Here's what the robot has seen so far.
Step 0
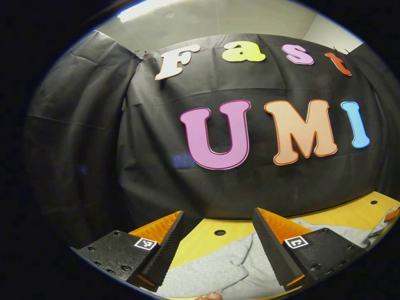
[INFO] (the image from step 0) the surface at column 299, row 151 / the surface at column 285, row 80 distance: 40 centimetres
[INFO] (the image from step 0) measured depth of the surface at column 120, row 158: 65 centimetres
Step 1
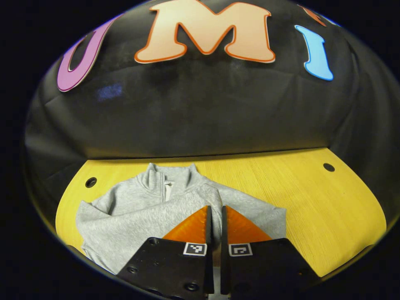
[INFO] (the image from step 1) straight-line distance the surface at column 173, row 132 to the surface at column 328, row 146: 69 centimetres
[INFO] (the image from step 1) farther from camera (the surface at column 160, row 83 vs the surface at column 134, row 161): The surface at column 134, row 161
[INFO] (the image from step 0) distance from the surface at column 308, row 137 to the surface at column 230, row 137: 35 centimetres
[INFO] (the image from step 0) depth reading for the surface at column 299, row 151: 44 centimetres
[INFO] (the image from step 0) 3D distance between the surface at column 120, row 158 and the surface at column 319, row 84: 116 centimetres
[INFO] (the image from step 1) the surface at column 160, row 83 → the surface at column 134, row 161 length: 30 centimetres
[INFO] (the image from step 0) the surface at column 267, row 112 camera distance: 49 centimetres
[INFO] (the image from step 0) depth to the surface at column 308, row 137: 42 centimetres
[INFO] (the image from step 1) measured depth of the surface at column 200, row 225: 10 centimetres
